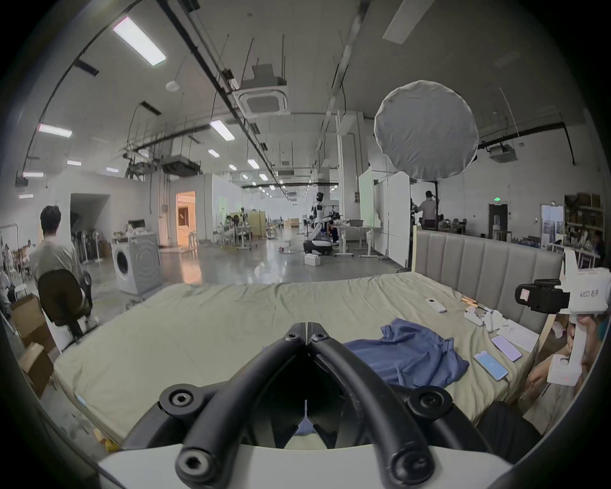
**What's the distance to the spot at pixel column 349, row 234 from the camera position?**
Measured from the camera, the spot at pixel column 349, row 234 is 6186 mm away.

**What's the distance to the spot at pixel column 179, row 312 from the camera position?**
Measured from the camera, the spot at pixel column 179, row 312 is 759 mm away.

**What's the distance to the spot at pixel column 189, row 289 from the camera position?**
Measured from the camera, the spot at pixel column 189, row 289 is 1066 mm away.

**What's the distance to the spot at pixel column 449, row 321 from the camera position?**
Measured from the camera, the spot at pixel column 449, row 321 is 598 mm away.

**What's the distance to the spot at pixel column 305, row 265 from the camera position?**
Measured from the camera, the spot at pixel column 305, row 265 is 3599 mm away.

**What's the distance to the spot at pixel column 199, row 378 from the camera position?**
Measured from the camera, the spot at pixel column 199, row 378 is 379 mm away.

